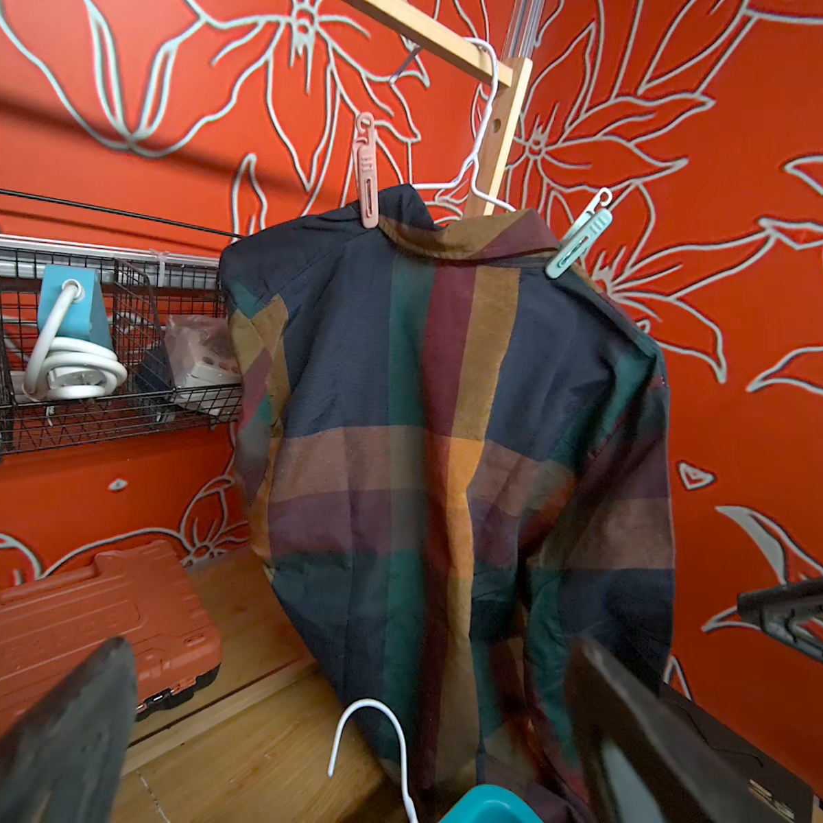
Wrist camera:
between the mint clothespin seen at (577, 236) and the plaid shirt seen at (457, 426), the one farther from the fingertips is the mint clothespin.
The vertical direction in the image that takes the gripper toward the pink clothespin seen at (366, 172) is up.
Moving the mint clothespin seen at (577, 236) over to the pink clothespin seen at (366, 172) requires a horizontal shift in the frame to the left.
